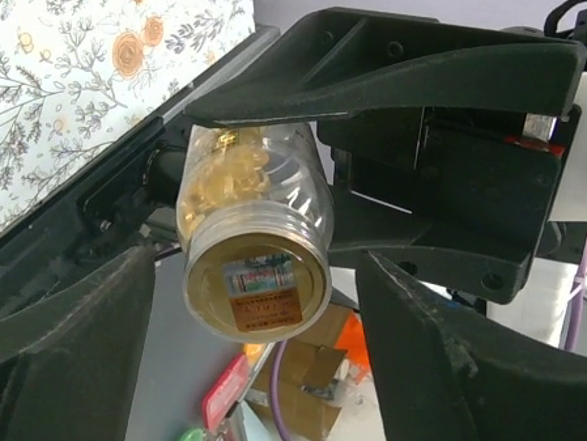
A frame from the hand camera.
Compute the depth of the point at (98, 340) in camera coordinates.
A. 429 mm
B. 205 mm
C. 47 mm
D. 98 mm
D. 98 mm
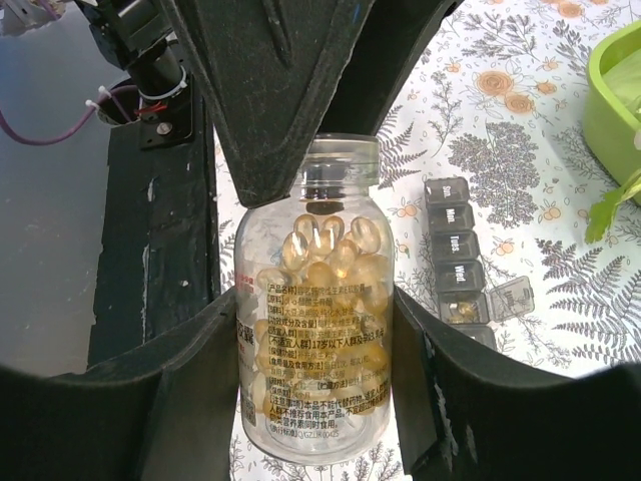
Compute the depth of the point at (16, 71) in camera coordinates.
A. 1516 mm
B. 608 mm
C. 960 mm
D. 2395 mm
B. 608 mm
